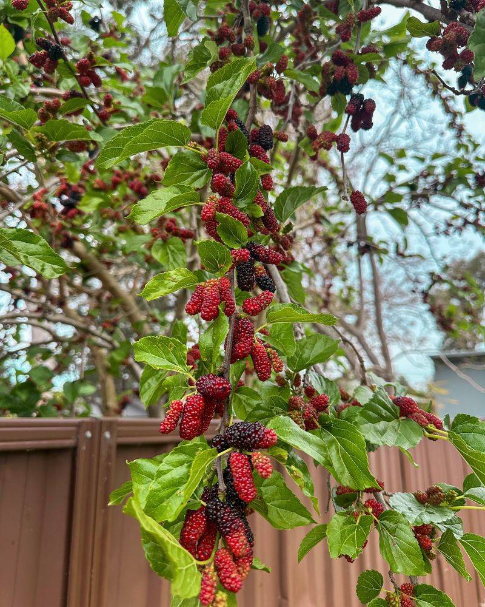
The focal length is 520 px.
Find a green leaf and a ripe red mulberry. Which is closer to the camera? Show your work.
Green leaf: pixel (170, 551), depth ~ 23.3 cm
Ripe red mulberry: pixel (242, 476), depth ~ 27.2 cm
Depths: 23.3 < 27.2
Closer: green leaf
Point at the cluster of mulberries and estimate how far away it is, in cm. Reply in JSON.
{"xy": [190, 416], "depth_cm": 30.1}
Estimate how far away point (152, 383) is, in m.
0.409
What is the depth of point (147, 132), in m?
0.352
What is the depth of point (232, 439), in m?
0.294
